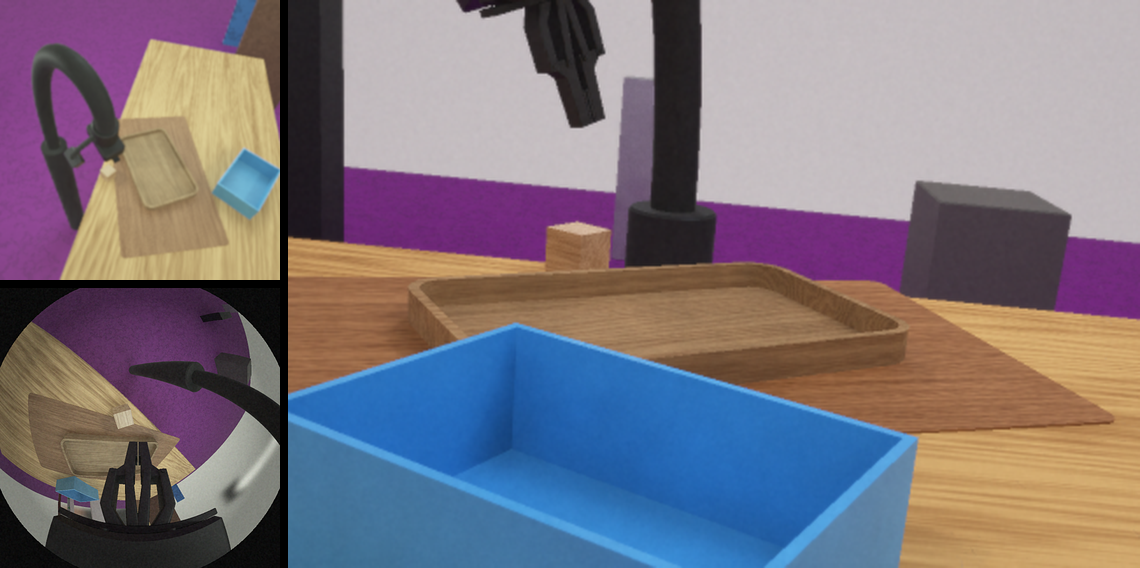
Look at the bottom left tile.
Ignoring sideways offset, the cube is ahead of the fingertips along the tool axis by 3.0 inches.
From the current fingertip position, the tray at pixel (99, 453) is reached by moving 4.8 inches left, 4.4 inches down and 4.0 inches forward.
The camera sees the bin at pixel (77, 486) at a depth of 11.0 inches.
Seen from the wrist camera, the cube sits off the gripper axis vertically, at 0.6 inches up.
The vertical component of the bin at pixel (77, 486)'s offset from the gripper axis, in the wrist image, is 10.4 inches down.
